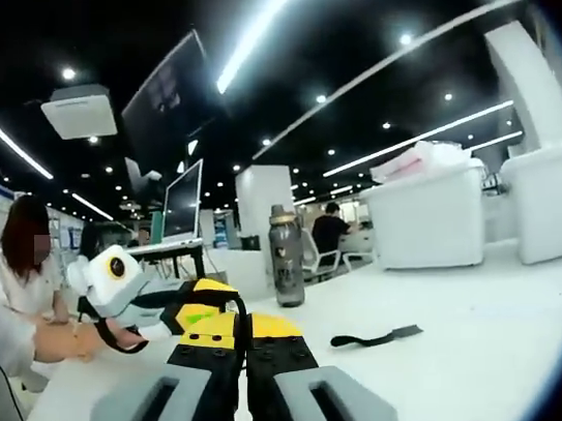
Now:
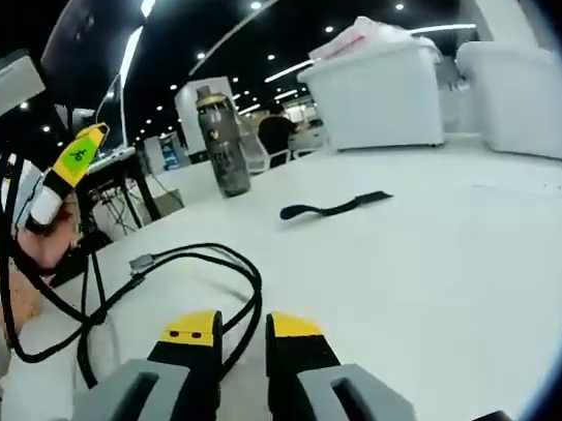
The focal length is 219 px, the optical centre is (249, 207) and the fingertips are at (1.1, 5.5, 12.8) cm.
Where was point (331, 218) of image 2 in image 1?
[370, 347]
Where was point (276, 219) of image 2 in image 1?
[327, 344]
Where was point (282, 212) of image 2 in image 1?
[332, 340]
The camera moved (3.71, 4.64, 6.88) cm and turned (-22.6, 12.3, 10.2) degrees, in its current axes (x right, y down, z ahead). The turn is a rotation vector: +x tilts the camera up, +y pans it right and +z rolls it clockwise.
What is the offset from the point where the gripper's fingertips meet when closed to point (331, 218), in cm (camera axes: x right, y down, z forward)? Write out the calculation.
Match in image 1: (370, 347)
Lens distortion: too large to triangulate
Depth by eye ≈ 22.9 cm
Right of the camera ≈ 9.1 cm
Down from the camera ≈ 1.3 cm
Offset = (right, down, depth) - fingertips = (9.1, 1.3, 22.9) - (1.1, 5.5, 12.8) = (8.0, -4.2, 10.1) cm
If I closed now, would that point be between the fingertips? no
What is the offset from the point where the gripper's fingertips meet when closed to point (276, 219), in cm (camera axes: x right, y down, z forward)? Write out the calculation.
Match in image 1: (327, 344)
Lens distortion: too large to triangulate
Depth by eye ≈ 27.2 cm
Right of the camera ≈ 3.5 cm
Down from the camera ≈ 1.6 cm
Offset = (right, down, depth) - fingertips = (3.5, 1.6, 27.2) - (1.1, 5.5, 12.8) = (2.4, -3.9, 14.4) cm
If I closed now, would that point be between the fingertips? no
